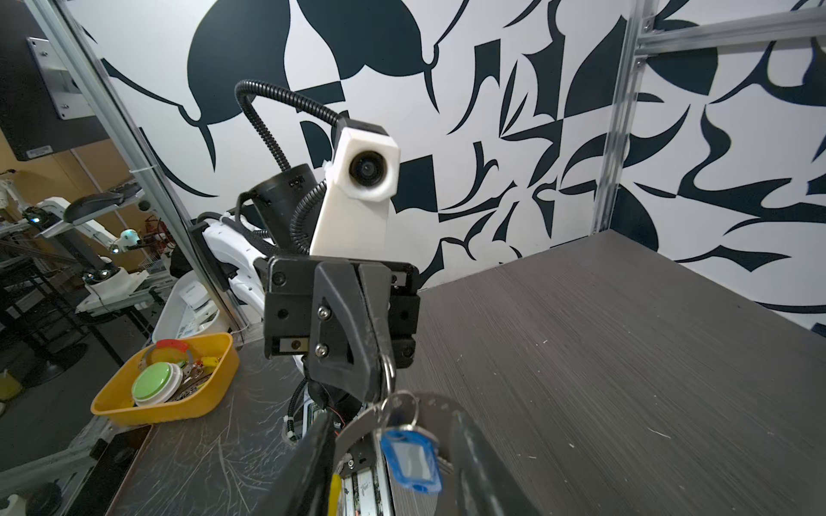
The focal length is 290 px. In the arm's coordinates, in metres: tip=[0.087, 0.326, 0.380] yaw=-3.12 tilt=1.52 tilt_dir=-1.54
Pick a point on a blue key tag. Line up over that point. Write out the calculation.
Blue key tag: pixel (408, 443)
Going straight down, the gripper lands at: (404, 470)
Error right in the picture ≈ 0.003 m
Error up in the picture ≈ 0.006 m
Picture right, in the arm's axes = (cos(yaw), sin(yaw)) = (cos(-3.12), sin(-3.12)) = (-1.000, -0.022)
Picture up, in the arm's axes = (-sin(yaw), cos(yaw)) = (0.022, -1.000)
Move = error right * picture right + error up * picture up = 0.003 * (-1.000, -0.022) + 0.006 * (0.022, -1.000) = (-0.003, -0.006) m
Target = tip + move = (0.087, 0.326) + (-0.003, -0.006) = (0.084, 0.320) m
Length of the move = sqrt((-0.003)^2 + (-0.006)^2) = 0.007 m
Lined up to begin with (within 0.02 m)? 0.007 < 0.02, so yes
